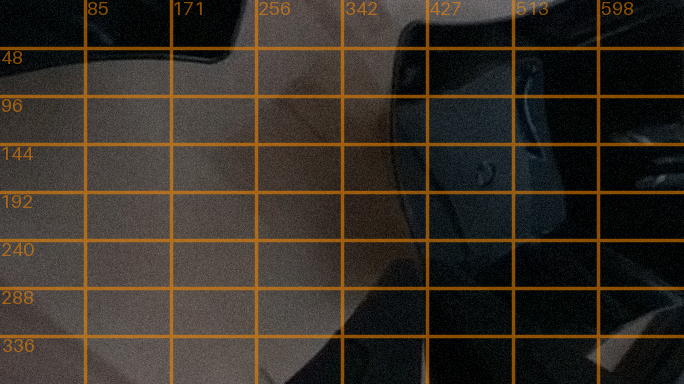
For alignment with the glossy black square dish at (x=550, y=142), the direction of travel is right.
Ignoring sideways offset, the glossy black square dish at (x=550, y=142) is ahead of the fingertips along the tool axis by six centimetres.
